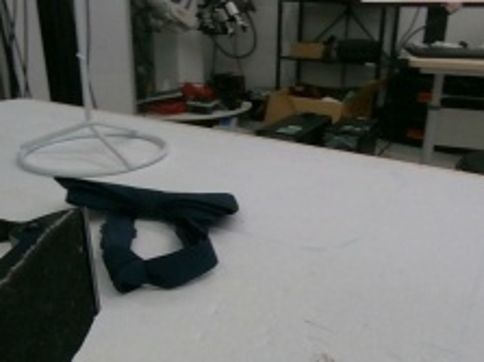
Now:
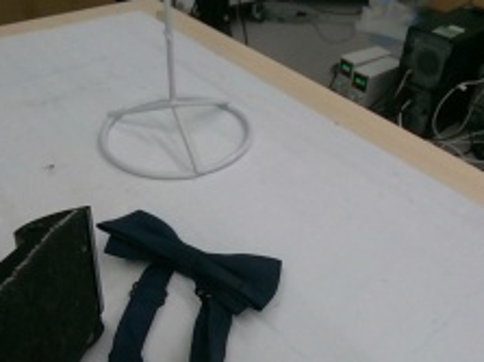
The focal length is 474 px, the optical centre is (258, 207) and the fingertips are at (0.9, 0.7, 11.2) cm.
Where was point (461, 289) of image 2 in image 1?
[383, 194]
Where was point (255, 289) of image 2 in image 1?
[220, 205]
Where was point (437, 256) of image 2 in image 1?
[356, 183]
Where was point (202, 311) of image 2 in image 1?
[178, 227]
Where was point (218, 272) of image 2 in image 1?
[181, 203]
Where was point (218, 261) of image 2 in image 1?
[179, 197]
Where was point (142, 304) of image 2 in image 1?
[116, 232]
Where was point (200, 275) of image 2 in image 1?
[166, 207]
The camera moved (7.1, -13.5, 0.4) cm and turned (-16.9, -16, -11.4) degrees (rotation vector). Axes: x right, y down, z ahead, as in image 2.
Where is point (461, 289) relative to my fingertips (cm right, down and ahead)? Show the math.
Same point in image 1: (383, 194)
Lens distortion: small
With the camera's turn undone = (383, 194) rotated by (16.9, 16, 11.4) degrees = (567, 83)
Parallax in y = 83 - 289 = -206 px
Pixels from centre = 83 - 207 = -124 px
Depth = (focal length * move down - pixels from centre * move ahead) / parallax = (474 * (-13.5) - (-124) * 0.4) / (-206) = (-6399 - (-49.6)) / (-206) = -6349.4 / (-206) = 30.8 cm
Right of the camera = (x - centre x) * depth / focal length = (461 - 258) * 30.8 / 474 = 13.2 cm
Down from the camera = (y - centre y) * depth / focal length = (289 - 207) * 30.8 / 474 = 5.3 cm
Offset = (right, down, depth) - fingertips = (13.2, 5.3, 30.8) - (0.9, 0.7, 11.2) = (12.3, 4.6, 19.6) cm
Between the fingers? no
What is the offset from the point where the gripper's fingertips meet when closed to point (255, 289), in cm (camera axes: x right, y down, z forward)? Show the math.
Same point in image 1: (220, 205)
Lens distortion: small
With the camera's turn undone = (220, 205) rotated by (16.9, 16, 11.4) degrees = (371, 65)
Parallax in y = 65 - 289 = -224 px
Pixels from centre = 65 - 207 = -142 px
Depth = (focal length * move down - pixels from centre * move ahead) / parallax = (474 * (-13.5) - (-142) * 0.4) / (-224) = (-6399 - (-56.8)) / (-224) = -6342.2 / (-224) = 28.3 cm
Right of the camera = (x - centre x) * depth / focal length = (255 - 258) * 28.3 / 474 = -0.2 cm
Down from the camera = (y - centre y) * depth / focal length = (289 - 207) * 28.3 / 474 = 4.9 cm
Offset = (right, down, depth) - fingertips = (-0.2, 4.9, 28.3) - (0.9, 0.7, 11.2) = (-1.1, 4.2, 17.1) cm
Between the fingers? no
